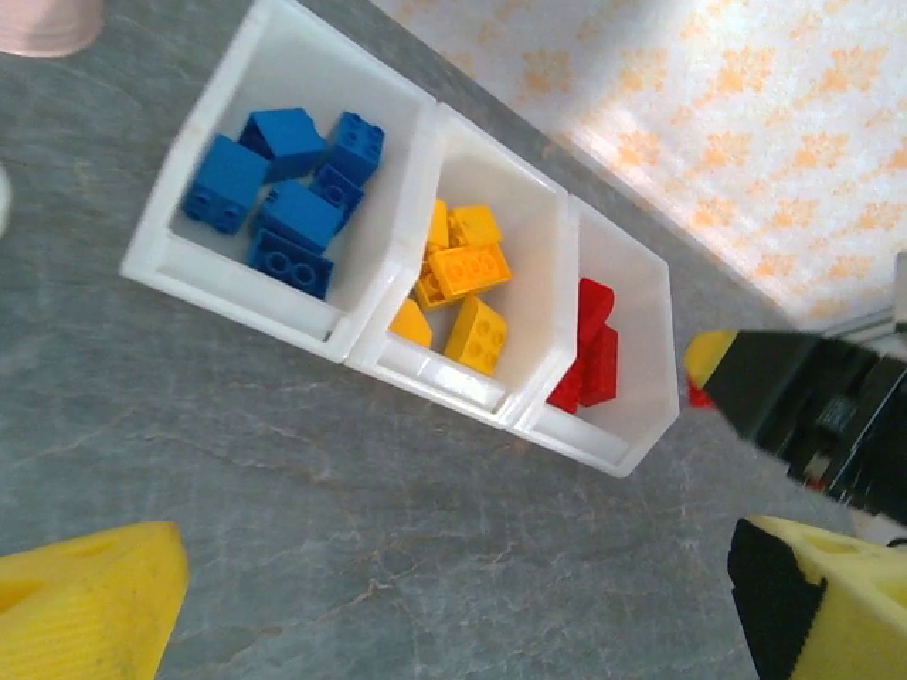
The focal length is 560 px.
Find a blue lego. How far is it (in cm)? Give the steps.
Position in the image: (281, 135)
Edge pixels: (262, 111), (306, 173)
Apparent size = sqrt((306 - 262)^2 + (173 - 111)^2) = 76 px
Physical size ≈ 4.5 cm
Depth = focal length * physical size / apparent size = 560 * 4.5 / 76 = 33.2 cm
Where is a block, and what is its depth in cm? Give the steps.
Position in the image: (221, 194)
Edge pixels: (208, 222), (246, 147)
Apparent size = sqrt((246 - 208)^2 + (222 - 147)^2) = 84 px
Physical size ≈ 4.8 cm
Depth = focal length * physical size / apparent size = 560 * 4.8 / 84 = 32.0 cm
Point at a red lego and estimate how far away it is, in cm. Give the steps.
Position in the image: (600, 376)
Edge pixels: (598, 333), (598, 403)
Apparent size = 403 - 333 = 70 px
Physical size ≈ 5.8 cm
Depth = focal length * physical size / apparent size = 560 * 5.8 / 70 = 46.4 cm
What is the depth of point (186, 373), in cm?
29.2
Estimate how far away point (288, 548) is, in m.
0.292
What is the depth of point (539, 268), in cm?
39.6
